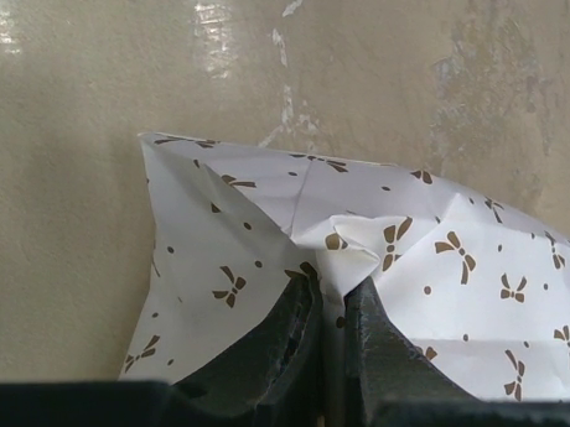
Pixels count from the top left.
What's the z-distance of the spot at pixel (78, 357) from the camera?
24.0 centimetres
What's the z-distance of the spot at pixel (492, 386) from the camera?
17.7 centimetres
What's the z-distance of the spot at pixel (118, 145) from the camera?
23.0 centimetres
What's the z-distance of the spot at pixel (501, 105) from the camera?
32.3 centimetres
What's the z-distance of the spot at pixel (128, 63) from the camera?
22.5 centimetres
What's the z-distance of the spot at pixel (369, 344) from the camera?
9.4 centimetres
